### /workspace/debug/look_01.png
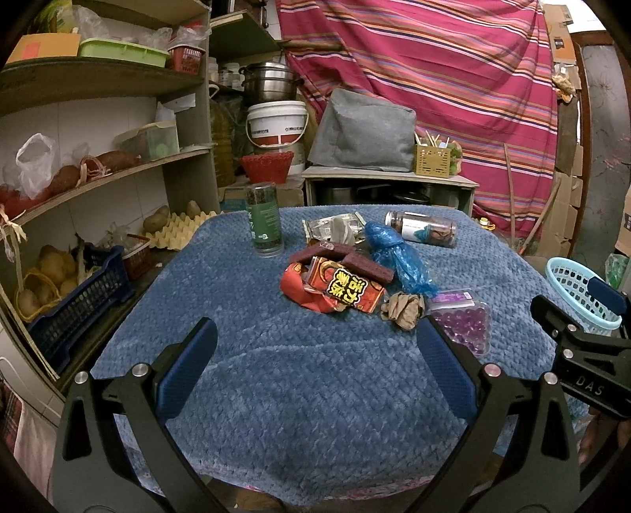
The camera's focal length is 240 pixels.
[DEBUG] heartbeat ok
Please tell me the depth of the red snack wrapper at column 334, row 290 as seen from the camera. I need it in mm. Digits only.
303

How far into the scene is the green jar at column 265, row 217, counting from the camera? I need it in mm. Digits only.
411

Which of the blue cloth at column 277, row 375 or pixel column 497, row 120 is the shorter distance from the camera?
blue cloth at column 277, row 375

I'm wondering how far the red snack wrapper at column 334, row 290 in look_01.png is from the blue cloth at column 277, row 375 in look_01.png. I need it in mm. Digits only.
130

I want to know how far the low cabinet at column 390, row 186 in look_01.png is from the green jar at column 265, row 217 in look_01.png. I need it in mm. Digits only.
834

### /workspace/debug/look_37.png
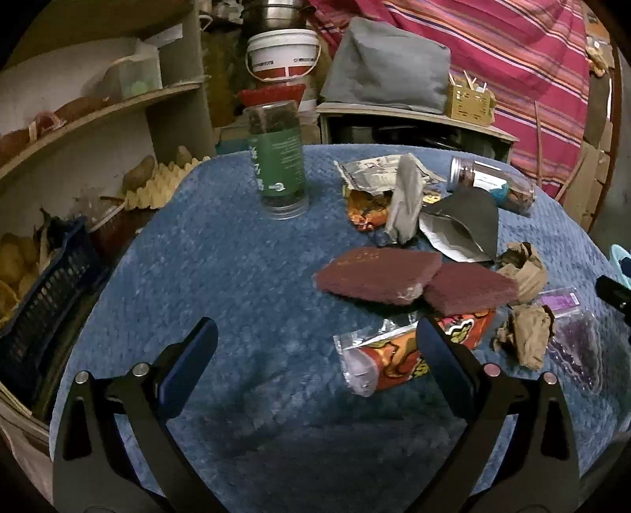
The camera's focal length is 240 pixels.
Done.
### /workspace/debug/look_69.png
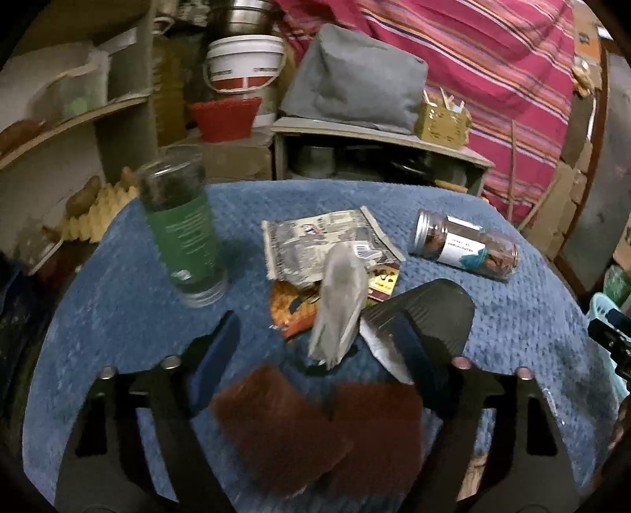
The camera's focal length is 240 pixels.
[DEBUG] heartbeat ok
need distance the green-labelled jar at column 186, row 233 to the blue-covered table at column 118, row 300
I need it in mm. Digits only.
129

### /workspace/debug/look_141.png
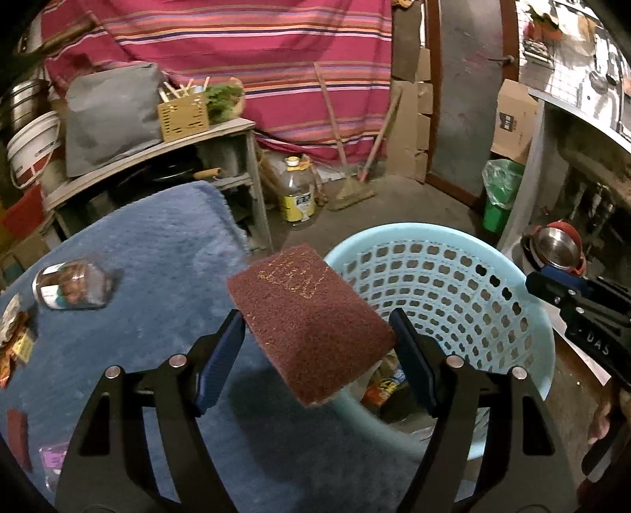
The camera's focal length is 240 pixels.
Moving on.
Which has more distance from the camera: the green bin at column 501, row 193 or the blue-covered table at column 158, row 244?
green bin

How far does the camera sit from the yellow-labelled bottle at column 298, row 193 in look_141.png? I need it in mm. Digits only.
1068

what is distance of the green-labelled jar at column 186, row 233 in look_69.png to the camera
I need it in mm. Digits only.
163

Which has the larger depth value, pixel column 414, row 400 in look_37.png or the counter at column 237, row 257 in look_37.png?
counter at column 237, row 257 in look_37.png

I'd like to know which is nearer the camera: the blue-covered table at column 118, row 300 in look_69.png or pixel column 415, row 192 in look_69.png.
blue-covered table at column 118, row 300 in look_69.png

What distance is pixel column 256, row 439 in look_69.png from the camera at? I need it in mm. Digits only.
109

